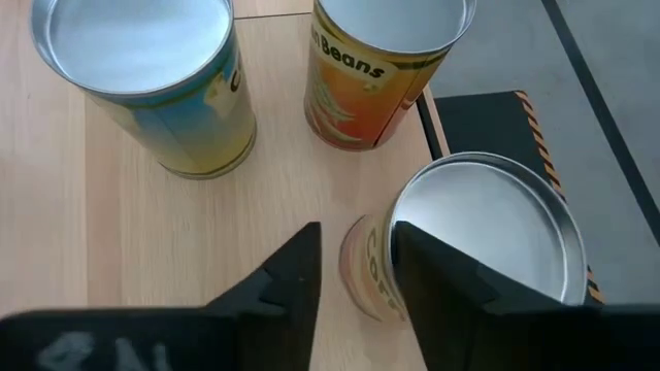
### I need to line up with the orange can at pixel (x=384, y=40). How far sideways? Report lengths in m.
Right: 0.009 m.

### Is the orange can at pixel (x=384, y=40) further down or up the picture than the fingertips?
Up.

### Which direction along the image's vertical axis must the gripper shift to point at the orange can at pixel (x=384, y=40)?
Up.

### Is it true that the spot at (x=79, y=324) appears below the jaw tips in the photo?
Yes.

